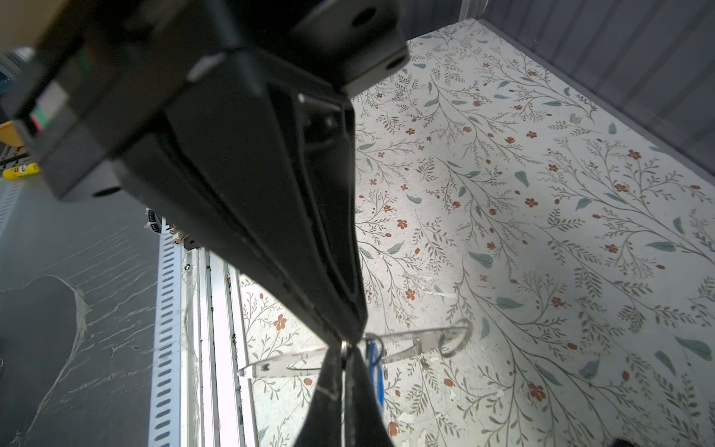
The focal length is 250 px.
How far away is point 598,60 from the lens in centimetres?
48.1

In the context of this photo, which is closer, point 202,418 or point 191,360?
point 202,418

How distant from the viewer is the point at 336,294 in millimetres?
75

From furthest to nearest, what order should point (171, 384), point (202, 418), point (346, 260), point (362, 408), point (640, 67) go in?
point (640, 67)
point (171, 384)
point (202, 418)
point (346, 260)
point (362, 408)

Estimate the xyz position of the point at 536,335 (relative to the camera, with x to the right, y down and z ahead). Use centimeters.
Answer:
(23.4, 13.4, 30.4)

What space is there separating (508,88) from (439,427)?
1.891ft

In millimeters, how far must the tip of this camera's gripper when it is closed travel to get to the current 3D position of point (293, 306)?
35

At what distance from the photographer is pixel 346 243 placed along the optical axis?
0.092 m

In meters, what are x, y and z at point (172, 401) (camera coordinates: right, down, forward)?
(-0.220, 0.221, 0.320)

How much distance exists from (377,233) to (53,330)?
0.523 m

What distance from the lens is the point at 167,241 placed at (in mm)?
443

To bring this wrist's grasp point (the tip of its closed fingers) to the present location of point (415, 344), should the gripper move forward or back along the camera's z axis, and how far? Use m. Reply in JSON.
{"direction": "forward", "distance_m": 0.215}

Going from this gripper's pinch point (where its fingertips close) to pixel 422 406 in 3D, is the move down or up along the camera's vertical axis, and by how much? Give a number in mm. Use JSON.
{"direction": "down", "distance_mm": 152}

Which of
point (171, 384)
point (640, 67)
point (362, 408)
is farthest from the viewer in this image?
point (640, 67)

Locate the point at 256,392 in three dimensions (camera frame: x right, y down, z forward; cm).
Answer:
(-11.0, 20.5, 31.4)

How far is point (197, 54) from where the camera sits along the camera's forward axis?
4.5 centimetres

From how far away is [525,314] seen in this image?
0.316 meters

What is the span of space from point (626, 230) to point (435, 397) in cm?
34.4

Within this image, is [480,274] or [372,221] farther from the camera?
[372,221]

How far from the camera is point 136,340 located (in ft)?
1.196

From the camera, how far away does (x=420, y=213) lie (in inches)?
15.96

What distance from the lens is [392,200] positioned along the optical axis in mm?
425

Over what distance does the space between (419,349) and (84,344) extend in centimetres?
48.1

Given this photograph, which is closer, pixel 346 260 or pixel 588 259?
pixel 346 260

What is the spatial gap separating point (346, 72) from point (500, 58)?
0.670m

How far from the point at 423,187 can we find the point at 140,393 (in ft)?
1.614

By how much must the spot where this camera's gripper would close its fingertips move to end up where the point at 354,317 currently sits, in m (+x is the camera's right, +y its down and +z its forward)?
(0.004, -0.019, -0.010)
